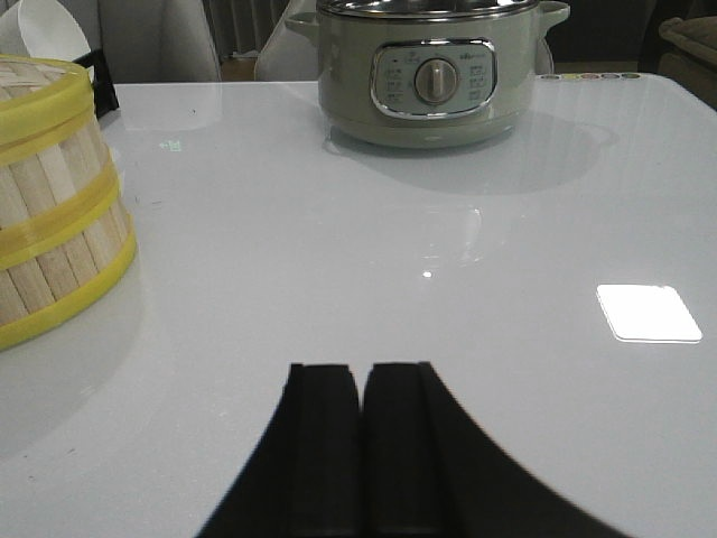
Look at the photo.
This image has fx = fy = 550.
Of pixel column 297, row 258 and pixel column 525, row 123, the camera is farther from pixel column 525, row 123.
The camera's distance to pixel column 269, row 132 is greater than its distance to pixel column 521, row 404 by 15 inches.
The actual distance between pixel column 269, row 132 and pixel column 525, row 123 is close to 12 inches.
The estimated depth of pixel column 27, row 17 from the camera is 26 inches.
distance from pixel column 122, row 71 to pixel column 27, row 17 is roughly 14 inches
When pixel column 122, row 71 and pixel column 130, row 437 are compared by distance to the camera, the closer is pixel column 130, row 437.
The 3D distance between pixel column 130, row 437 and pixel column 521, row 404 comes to 8 inches.
